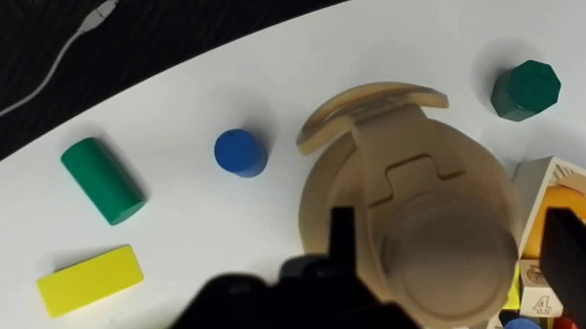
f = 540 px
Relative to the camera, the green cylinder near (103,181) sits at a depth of 404 mm.
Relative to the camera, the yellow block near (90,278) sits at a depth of 415 mm.
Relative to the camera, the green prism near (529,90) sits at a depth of 378 mm.
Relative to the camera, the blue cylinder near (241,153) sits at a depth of 363 mm.
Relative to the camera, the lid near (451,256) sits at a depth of 156 mm.
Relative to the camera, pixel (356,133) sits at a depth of 187 mm.
